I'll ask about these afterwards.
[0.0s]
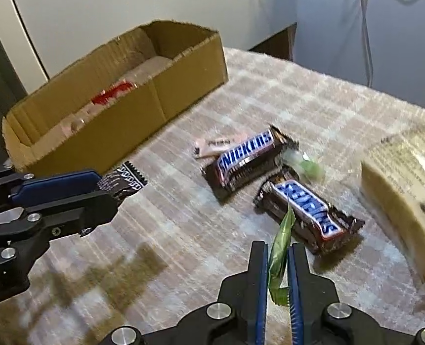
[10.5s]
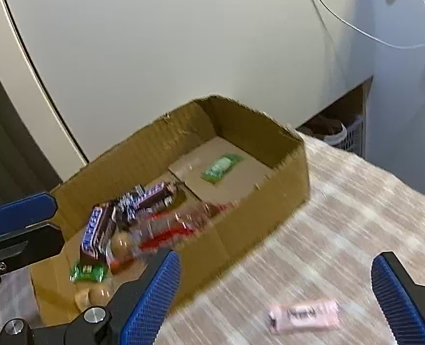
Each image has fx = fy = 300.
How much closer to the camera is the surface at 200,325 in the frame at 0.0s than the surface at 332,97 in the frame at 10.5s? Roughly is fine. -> 51 centimeters.
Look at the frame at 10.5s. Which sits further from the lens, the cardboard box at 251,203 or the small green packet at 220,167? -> The small green packet.
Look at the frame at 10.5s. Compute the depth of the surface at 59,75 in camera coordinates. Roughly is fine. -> Roughly 31 centimeters.
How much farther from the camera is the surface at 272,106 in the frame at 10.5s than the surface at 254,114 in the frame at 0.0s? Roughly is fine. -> 21 centimeters.
